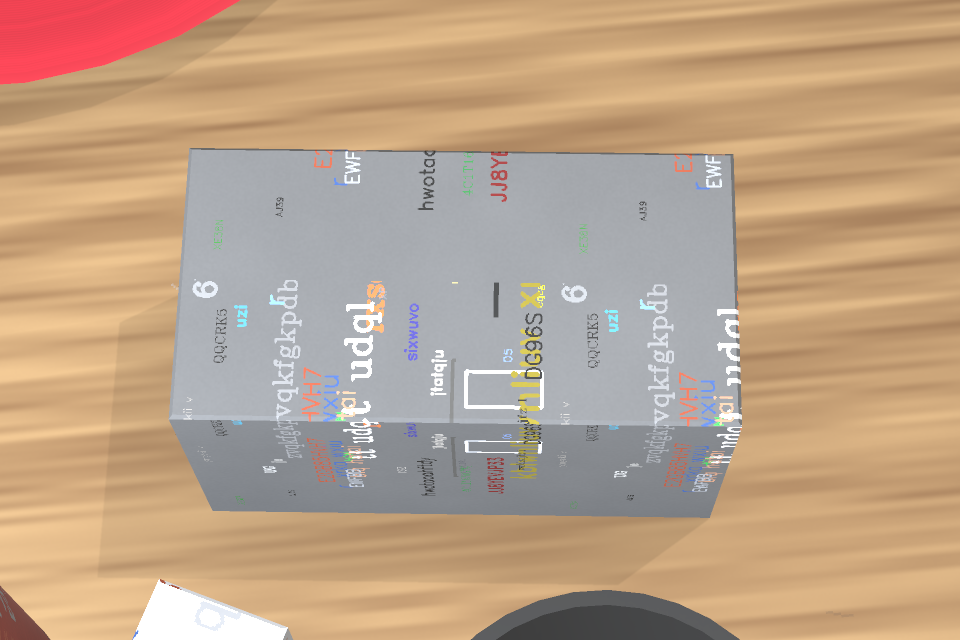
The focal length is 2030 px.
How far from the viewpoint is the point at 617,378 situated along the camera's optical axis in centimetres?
43.3

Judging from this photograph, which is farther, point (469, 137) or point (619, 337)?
point (469, 137)

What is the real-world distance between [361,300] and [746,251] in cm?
12.6

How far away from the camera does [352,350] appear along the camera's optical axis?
436 millimetres

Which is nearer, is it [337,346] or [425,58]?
[337,346]

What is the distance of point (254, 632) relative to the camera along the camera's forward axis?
43.1 centimetres

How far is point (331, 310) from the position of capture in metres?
0.44

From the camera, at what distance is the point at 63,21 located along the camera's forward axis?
53.2cm

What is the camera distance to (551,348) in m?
0.43

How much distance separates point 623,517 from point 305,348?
10.4cm

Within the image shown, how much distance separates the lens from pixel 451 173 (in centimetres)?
45.1

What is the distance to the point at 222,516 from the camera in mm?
498

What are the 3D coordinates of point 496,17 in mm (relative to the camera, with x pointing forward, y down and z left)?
(548, -82, -4)

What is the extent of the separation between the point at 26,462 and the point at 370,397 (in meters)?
0.12

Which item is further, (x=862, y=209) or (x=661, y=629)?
(x=862, y=209)

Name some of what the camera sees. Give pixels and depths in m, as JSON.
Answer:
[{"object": "box", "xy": [458, 331], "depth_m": 0.437}]

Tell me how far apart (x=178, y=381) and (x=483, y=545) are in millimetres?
99

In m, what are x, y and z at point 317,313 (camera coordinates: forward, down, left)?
(0.439, -0.001, 0.035)
